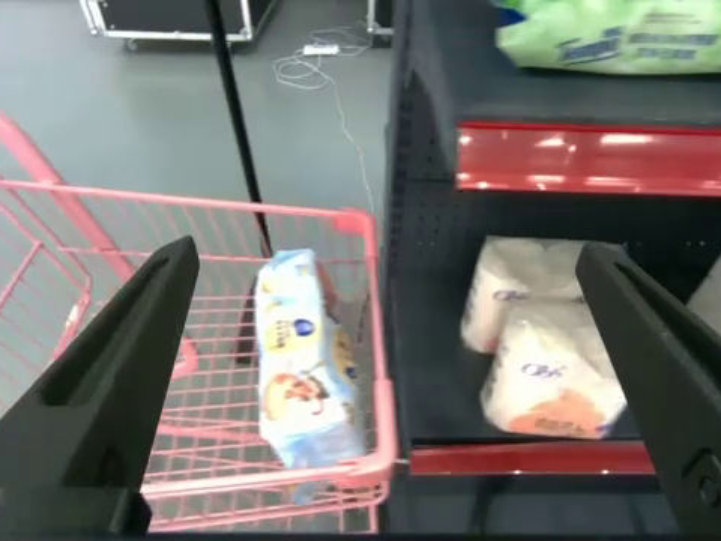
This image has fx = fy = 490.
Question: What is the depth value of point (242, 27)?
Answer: 212.8 cm

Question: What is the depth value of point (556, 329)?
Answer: 50.5 cm

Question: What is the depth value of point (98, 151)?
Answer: 178.6 cm

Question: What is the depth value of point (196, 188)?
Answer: 165.9 cm

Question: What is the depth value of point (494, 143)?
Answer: 29.7 cm

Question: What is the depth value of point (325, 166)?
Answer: 171.9 cm

